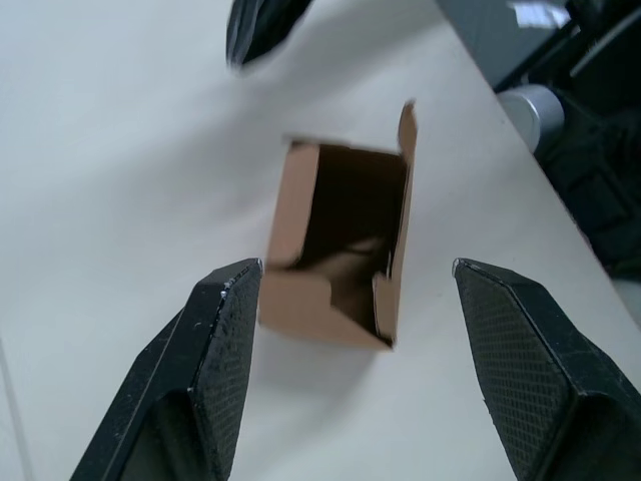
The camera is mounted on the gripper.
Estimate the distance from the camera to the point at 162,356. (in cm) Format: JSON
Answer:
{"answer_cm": 6.1}
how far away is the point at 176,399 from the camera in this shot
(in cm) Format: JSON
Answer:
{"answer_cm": 5.6}
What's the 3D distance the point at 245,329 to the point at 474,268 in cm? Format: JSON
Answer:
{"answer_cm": 5.3}
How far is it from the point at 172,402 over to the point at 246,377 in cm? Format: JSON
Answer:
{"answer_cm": 2.7}
